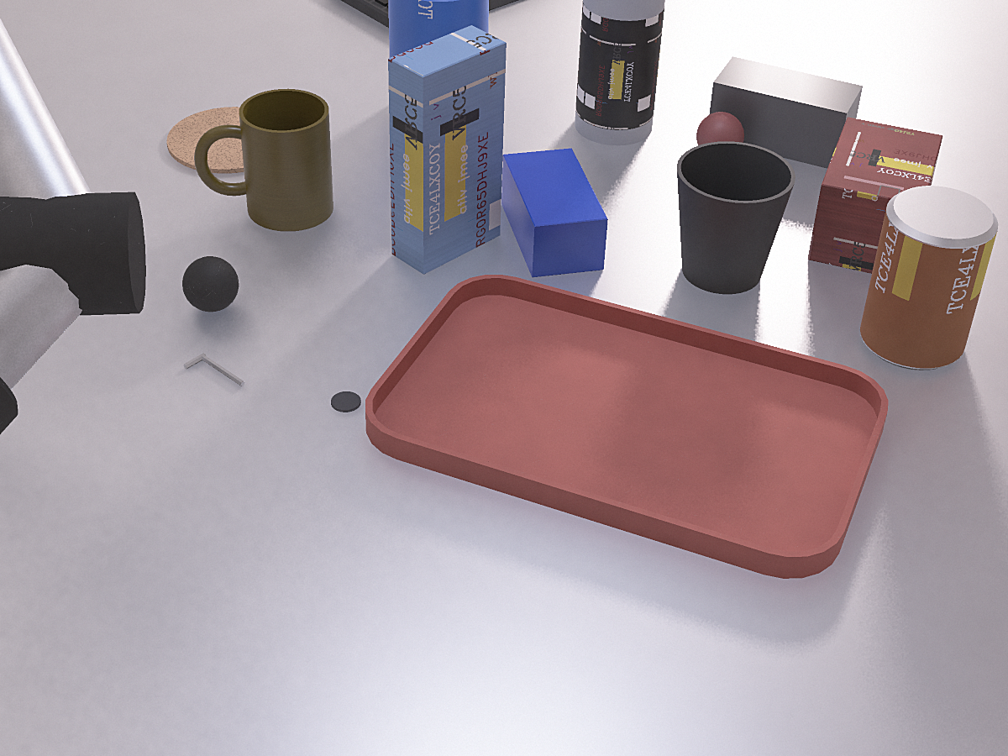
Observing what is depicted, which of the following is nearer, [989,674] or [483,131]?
[989,674]

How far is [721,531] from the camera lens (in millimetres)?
933

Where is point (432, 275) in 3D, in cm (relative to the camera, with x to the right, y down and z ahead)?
(-5.4, -7.7, 114.1)

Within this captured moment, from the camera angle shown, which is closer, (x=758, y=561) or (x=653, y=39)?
(x=758, y=561)

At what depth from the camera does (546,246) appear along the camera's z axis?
3.696ft

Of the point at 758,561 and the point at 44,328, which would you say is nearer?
the point at 44,328

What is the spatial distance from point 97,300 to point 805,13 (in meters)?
1.006

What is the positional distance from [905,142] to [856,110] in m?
0.115

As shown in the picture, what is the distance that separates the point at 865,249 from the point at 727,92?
0.210m

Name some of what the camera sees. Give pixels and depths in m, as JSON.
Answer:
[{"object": "block", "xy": [786, 108], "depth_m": 1.264}, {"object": "tray", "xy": [634, 422], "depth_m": 1.010}]

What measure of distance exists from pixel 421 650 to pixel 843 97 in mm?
651

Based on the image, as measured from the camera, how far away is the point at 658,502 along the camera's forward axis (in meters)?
0.951

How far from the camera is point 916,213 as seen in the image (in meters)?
1.022

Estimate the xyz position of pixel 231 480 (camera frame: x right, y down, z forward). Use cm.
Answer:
(-17.1, 6.5, 95.9)

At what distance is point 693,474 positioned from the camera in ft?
3.190

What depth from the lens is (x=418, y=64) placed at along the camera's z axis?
105.1cm

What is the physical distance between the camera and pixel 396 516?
93.9 cm

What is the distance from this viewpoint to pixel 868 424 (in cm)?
101.6
